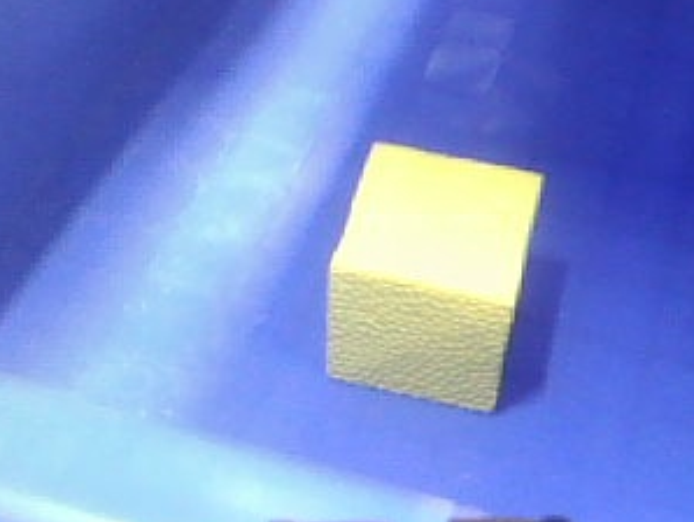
To pick up the yellow foam block located at (429,257), how wide is it across in inches?

2.3 inches

